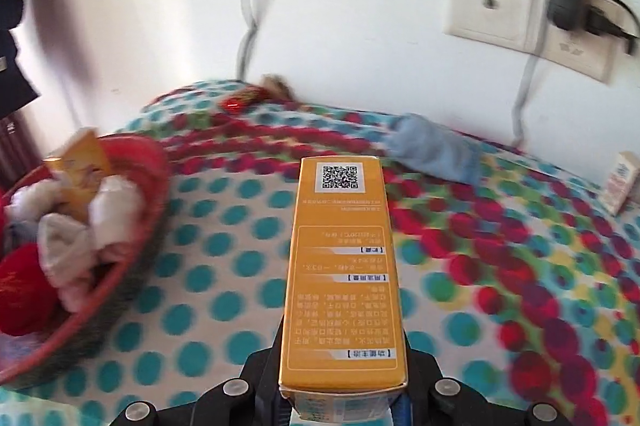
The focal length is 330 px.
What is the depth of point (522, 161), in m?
0.313
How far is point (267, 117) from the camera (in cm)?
38.7
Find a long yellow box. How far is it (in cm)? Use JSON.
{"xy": [343, 369], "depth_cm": 7.4}
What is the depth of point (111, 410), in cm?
15.0
